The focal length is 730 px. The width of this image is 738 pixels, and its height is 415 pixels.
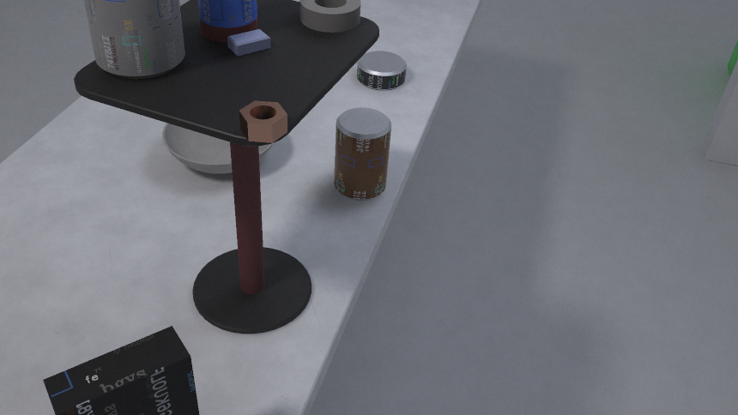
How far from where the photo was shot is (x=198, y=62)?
647 millimetres

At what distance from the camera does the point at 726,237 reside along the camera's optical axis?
2.125m

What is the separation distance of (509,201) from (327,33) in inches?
61.61

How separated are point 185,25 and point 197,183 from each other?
1.164 ft

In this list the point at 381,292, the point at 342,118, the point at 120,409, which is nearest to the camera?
the point at 120,409

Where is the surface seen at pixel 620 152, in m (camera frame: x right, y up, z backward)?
(0.842, 0.185, -2.437)

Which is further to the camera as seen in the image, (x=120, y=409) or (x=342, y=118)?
(x=342, y=118)

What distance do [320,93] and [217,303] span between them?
330 mm

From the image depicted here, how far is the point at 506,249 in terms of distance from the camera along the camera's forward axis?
2.025 meters

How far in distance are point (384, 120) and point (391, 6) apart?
625 millimetres

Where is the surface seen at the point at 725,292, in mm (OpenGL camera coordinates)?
(950, -228, -1945)

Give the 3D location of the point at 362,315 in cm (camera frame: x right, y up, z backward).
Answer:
(-1.6, -26.7, -180.7)

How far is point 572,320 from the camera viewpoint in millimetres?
1835

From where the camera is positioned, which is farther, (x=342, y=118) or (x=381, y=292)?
(x=381, y=292)

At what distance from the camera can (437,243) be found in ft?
6.652

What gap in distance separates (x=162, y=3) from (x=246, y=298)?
14.86 inches

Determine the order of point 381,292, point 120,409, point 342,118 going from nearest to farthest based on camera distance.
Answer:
point 120,409, point 342,118, point 381,292

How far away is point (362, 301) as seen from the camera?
1.843 meters

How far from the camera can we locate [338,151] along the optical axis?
978mm

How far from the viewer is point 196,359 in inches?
30.90

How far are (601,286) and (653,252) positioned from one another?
0.234 metres

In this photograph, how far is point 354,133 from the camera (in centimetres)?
94.4
